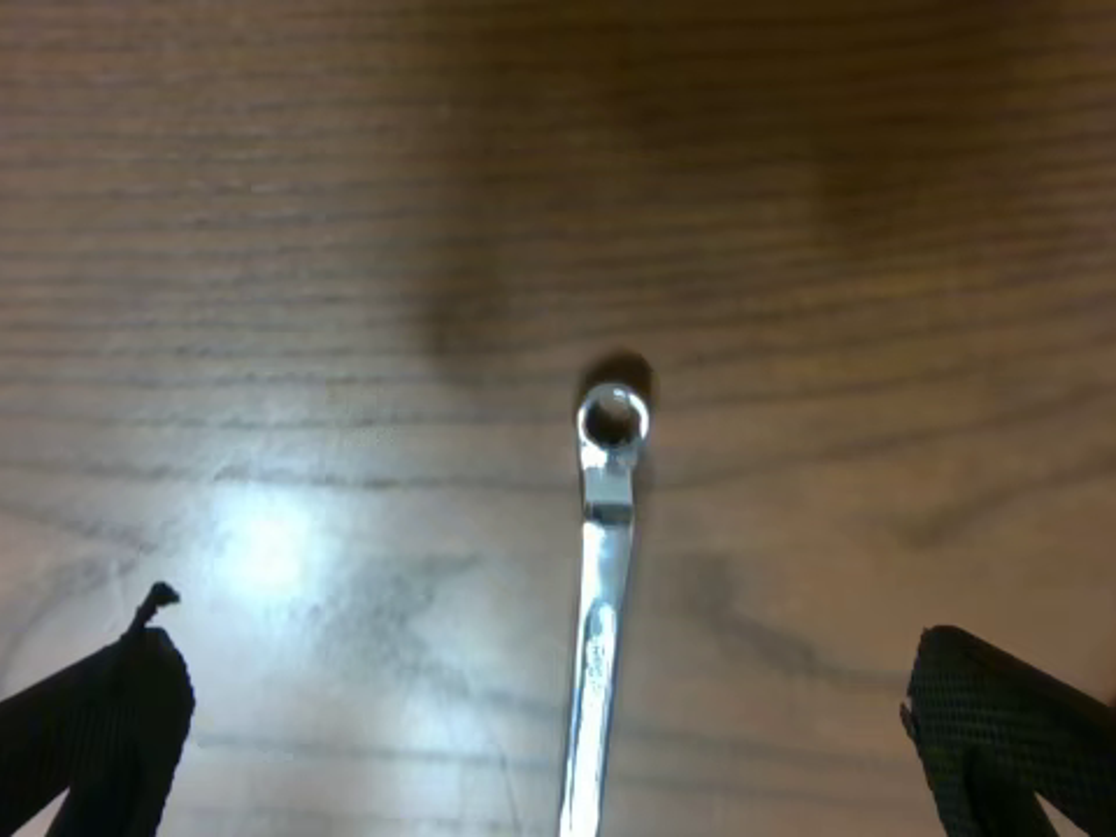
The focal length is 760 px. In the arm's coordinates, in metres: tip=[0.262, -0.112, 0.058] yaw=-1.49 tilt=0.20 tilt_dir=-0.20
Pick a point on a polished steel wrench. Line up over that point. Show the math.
Polished steel wrench: at (612, 419)
Where the gripper would land: (524, 495)
Gap right in the image ≈ 0.018 m
Gap up in the image ≈ 0.018 m
Image right, in the arm's axes = (cos(yaw), sin(yaw)) = (cos(-1.49), sin(-1.49)) = (0.081, -0.997)
Image up, in the arm's axes = (-sin(yaw), cos(yaw)) = (0.997, 0.081)
Move = gap right × image right + gap up × image up = 0.018 × (0.081, -0.997) + 0.018 × (0.997, 0.081) = (0.019, -0.016) m
Goal = tip + move = (0.262, -0.112) + (0.019, -0.016) = (0.281, -0.128) m
Length of the move = √(0.019² + (-0.016)²) = 0.025 m
Lined up already (within 0.02 m)? 0.025 ≥ 0.02, so no
